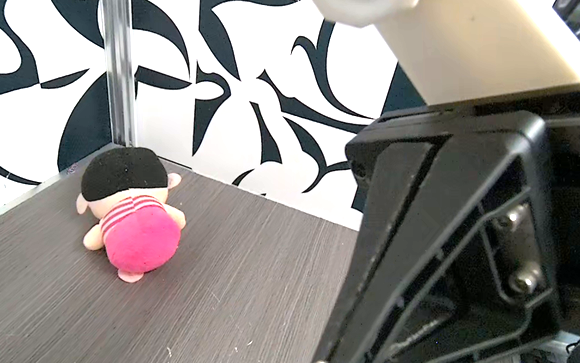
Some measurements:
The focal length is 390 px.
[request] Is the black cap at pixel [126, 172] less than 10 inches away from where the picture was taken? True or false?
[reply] False
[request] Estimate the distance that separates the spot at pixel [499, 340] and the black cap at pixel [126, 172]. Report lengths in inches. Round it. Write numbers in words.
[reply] Twenty inches
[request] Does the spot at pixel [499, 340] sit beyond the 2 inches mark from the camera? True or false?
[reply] True
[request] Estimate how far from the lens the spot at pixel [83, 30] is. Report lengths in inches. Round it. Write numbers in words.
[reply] Twenty-six inches
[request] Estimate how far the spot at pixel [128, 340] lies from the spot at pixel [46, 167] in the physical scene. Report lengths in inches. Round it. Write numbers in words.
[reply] Fifteen inches
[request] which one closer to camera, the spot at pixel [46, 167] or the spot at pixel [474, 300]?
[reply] The spot at pixel [474, 300]
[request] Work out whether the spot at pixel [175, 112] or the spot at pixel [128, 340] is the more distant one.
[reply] The spot at pixel [175, 112]
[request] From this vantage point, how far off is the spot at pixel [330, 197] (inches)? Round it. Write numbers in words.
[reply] Twenty-nine inches
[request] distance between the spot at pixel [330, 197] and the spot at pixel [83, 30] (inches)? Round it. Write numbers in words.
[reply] Nineteen inches
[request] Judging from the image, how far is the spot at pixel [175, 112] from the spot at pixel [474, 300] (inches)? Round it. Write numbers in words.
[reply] Twenty-eight inches
